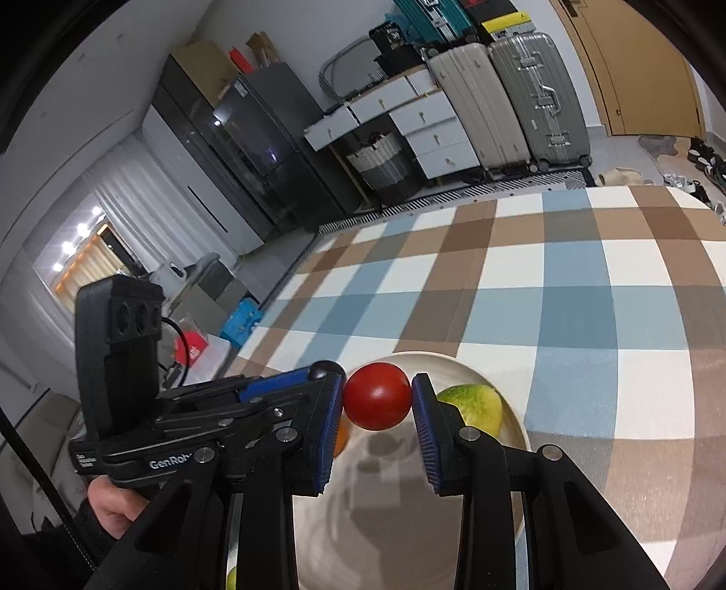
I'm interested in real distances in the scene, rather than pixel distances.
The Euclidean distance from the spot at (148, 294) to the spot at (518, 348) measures 26.7cm.
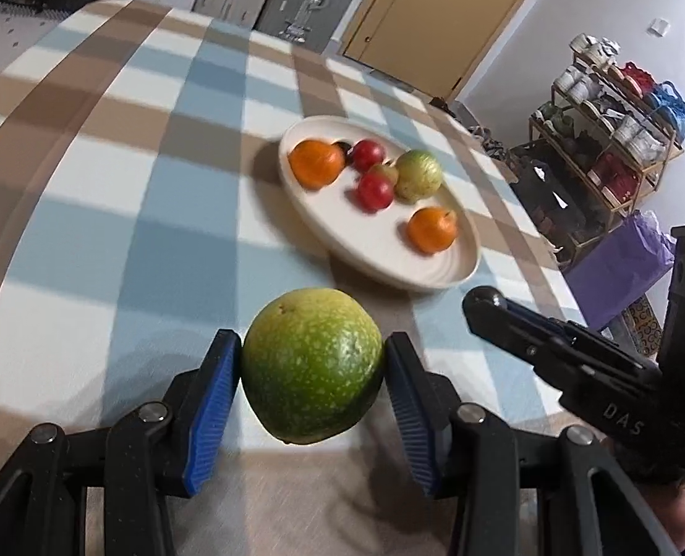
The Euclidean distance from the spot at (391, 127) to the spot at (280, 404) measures 52.8cm.
